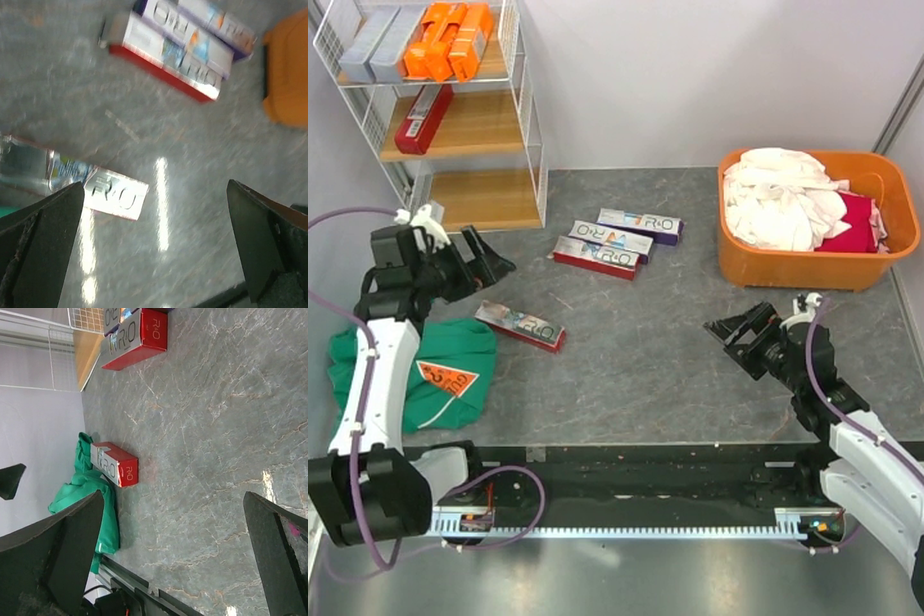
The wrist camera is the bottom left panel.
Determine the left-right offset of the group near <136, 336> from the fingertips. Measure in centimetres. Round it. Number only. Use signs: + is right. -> -5
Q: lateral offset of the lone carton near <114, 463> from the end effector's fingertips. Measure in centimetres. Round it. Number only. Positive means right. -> -11
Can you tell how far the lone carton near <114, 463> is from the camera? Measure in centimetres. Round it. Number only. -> 45
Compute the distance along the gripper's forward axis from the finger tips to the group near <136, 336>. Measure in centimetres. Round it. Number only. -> 26
